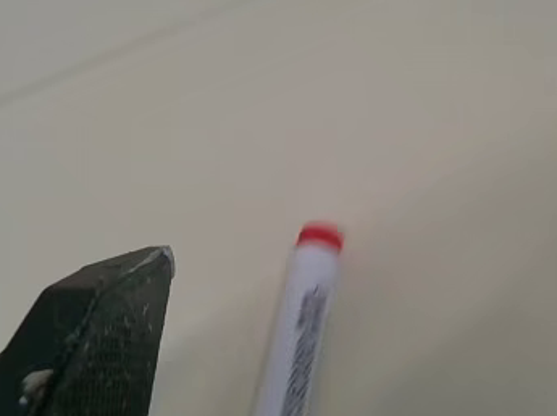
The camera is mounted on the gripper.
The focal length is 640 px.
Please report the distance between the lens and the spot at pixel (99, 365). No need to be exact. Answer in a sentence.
I'd say 73 mm.
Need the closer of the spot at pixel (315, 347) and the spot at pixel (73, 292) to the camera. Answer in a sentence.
The spot at pixel (73, 292) is closer.
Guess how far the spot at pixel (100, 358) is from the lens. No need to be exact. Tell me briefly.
Depth: 74 mm.
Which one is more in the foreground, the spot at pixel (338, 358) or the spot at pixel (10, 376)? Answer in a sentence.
The nearer one is the spot at pixel (10, 376).
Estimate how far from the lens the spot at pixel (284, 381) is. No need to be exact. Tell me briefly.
164 mm or so.
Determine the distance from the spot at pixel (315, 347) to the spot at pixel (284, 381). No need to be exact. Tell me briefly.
Best guess: 12 mm.
